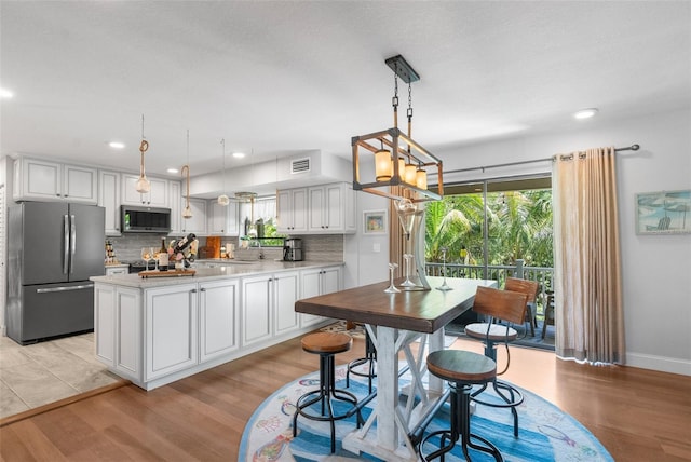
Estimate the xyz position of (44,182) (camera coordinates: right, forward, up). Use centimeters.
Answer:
(-411, 461, 66)

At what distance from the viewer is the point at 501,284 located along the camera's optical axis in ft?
16.4

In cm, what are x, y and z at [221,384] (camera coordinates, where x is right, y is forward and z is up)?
(-111, 302, -138)

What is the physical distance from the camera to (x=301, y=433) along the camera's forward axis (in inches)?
88.7

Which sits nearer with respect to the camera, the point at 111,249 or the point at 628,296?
the point at 628,296

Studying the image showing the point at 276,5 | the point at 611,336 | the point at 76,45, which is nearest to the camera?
the point at 276,5

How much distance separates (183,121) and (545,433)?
4.03m

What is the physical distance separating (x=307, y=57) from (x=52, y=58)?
1671 mm

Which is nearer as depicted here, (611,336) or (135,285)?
(135,285)

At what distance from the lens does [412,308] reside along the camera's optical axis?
76.4 inches

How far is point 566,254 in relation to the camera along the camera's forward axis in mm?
3682

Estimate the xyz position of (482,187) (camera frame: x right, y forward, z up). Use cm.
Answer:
(192, 473, 61)

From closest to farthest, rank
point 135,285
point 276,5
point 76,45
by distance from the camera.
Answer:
point 276,5 → point 76,45 → point 135,285

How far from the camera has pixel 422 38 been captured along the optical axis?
2.04 m

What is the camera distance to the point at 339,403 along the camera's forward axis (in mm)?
2676

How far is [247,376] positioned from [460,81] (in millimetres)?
3189

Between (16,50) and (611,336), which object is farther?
(611,336)

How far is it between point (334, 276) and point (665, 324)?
12.5ft

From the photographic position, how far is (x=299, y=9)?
179cm

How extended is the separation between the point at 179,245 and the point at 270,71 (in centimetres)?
207

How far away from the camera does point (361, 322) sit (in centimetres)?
185

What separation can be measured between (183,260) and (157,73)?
76.1 inches

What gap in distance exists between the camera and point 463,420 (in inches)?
73.7
